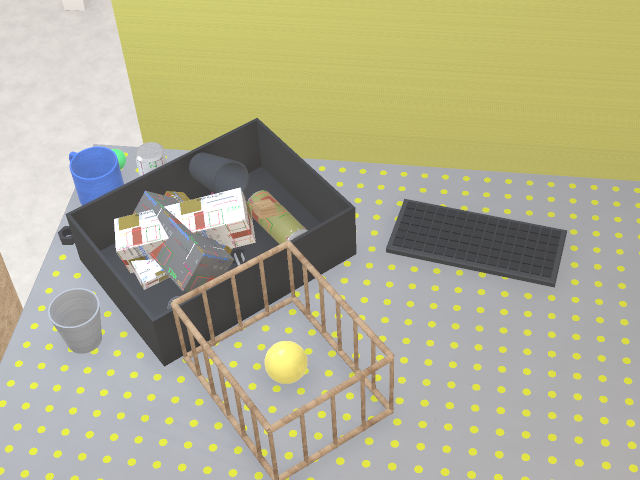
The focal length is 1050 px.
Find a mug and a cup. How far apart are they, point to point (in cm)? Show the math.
Mug: pixel (95, 167), depth ≈ 200.8 cm
Cup: pixel (227, 175), depth ≈ 189.3 cm
Gap in the image plane ≈ 26.5 cm
Depth gap = 200.8 − 189.3 = 11.5 cm
Straight-line distance = √(gap in the image plane² + depth gap²) = √(26.5² + 11.5²) = 28.9 cm
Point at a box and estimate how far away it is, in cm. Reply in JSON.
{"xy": [196, 215], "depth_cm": 175.1}
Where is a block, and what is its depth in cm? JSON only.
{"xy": [264, 208], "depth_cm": 184.5}
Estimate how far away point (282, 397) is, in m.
1.674
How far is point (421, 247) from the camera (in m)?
1.856
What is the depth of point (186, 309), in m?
1.670
